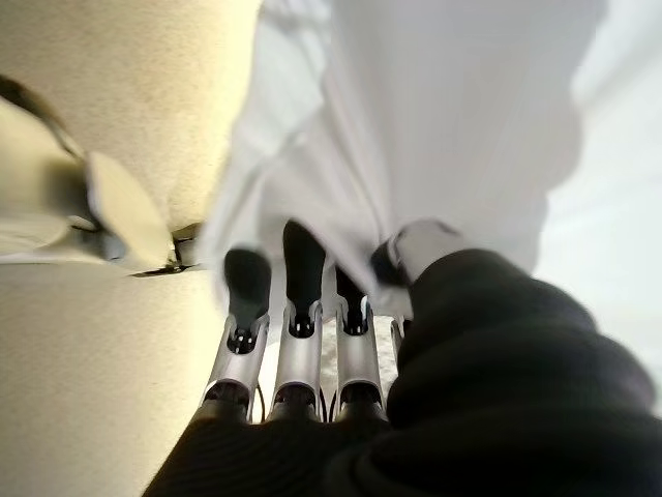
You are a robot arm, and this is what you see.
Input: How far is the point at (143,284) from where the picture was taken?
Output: Roughly 39.9 cm.
